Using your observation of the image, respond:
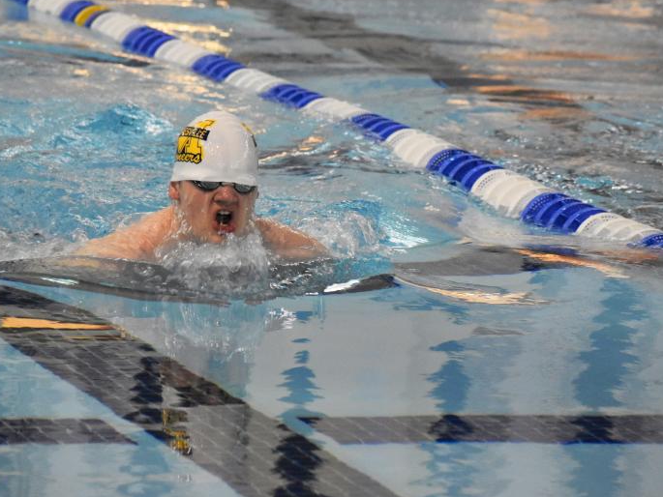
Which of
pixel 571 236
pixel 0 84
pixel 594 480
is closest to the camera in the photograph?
pixel 594 480

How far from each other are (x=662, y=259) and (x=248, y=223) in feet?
4.91

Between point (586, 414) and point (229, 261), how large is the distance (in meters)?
1.85

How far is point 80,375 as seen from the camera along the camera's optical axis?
572cm

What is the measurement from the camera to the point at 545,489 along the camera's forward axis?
4.96 metres

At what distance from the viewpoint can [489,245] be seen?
8.62 m

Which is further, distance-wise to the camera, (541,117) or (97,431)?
(541,117)

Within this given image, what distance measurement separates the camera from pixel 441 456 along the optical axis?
5.20 m

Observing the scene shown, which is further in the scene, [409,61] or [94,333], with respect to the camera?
[409,61]

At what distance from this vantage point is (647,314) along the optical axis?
23.3 feet

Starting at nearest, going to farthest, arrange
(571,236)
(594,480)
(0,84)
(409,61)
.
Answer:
(594,480) < (571,236) < (0,84) < (409,61)

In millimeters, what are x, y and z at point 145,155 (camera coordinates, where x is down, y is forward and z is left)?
(-366, 10437, 728)

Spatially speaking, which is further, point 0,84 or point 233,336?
point 0,84

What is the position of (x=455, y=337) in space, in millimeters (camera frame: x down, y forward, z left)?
(220, 6559, -305)

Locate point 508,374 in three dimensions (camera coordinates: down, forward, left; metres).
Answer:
(0.29, 6.06, -0.40)

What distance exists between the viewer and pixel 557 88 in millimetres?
13089

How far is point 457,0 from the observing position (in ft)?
56.4

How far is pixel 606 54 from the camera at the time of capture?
47.9 feet

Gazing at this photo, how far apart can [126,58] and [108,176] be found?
397 cm

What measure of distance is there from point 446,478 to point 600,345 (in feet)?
5.38

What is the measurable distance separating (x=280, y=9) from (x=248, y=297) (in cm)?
957

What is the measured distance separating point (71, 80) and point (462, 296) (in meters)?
5.37

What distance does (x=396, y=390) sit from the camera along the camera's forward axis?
579 centimetres
